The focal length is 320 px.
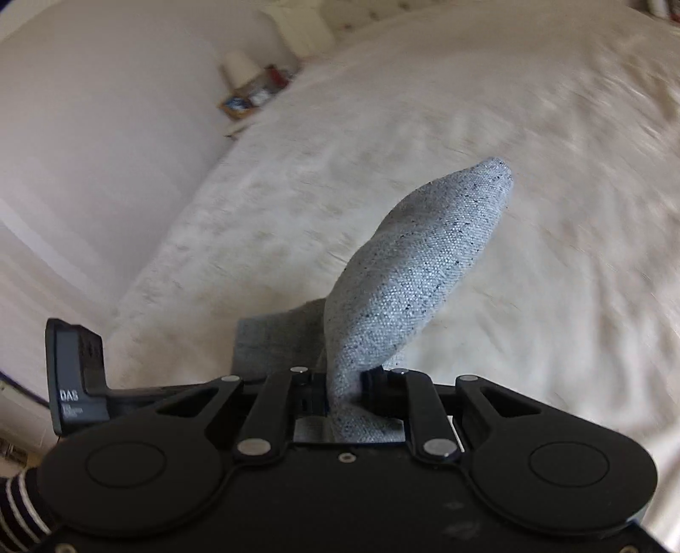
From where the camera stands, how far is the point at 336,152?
0.73 meters

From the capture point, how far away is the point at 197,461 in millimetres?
50

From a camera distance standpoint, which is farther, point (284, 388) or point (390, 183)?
point (390, 183)

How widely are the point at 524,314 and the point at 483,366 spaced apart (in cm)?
7.6

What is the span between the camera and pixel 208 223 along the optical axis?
0.88 meters

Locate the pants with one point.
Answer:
(407, 280)

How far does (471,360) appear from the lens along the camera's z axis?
1.057ft

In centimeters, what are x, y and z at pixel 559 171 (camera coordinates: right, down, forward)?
(33.1, -18.2, 39.3)

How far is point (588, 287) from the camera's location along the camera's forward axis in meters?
0.29

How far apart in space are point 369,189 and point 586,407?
500 millimetres

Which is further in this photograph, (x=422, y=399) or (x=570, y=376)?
(x=570, y=376)

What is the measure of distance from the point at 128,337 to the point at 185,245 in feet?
1.09

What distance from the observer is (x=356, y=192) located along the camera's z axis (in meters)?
0.59

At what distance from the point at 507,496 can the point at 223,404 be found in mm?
69

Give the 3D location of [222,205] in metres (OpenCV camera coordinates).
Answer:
(-0.392, -0.254, 0.910)

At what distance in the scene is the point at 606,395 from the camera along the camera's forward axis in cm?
21.6

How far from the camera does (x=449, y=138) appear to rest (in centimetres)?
55.8

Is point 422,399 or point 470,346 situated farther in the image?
point 470,346
